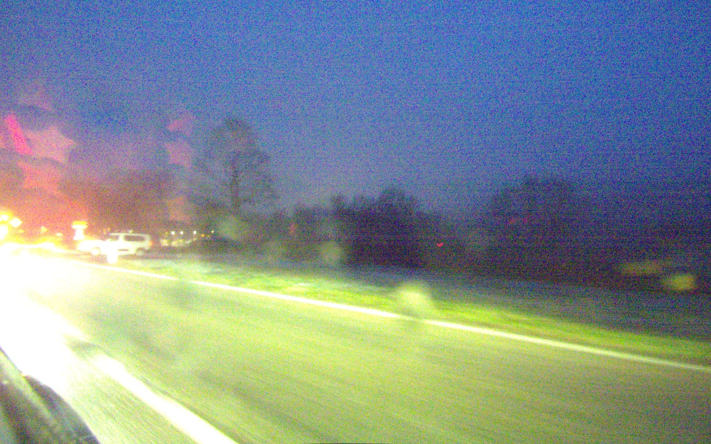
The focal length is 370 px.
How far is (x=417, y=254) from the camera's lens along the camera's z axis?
77.3ft

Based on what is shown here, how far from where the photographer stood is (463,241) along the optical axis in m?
20.4

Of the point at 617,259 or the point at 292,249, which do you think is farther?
the point at 292,249

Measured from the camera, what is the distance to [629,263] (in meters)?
14.5

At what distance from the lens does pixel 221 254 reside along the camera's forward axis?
1799 inches

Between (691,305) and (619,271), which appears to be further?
(619,271)

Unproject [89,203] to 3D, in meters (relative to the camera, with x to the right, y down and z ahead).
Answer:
(-29.29, -1.91, 41.47)

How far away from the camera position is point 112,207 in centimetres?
4009

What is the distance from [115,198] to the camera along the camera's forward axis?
1837 inches

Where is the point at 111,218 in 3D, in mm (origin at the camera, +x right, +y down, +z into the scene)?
(-28129, -283, 43603)

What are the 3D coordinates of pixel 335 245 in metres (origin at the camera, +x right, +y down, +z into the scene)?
(-1.14, 1.87, 29.19)

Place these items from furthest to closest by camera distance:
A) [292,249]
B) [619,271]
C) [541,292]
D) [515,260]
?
[292,249] → [515,260] → [619,271] → [541,292]

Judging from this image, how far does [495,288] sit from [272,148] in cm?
1104

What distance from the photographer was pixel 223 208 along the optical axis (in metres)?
55.0

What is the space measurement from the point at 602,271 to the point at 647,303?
19.0 ft

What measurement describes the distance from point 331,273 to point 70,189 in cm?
4694

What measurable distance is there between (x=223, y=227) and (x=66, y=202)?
17884mm

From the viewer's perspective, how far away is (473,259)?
18857 millimetres

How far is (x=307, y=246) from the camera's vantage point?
102 feet

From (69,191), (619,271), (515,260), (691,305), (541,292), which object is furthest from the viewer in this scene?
(69,191)

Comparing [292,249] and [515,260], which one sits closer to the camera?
[515,260]

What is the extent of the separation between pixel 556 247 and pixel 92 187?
154 feet

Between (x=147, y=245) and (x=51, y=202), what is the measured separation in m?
30.2
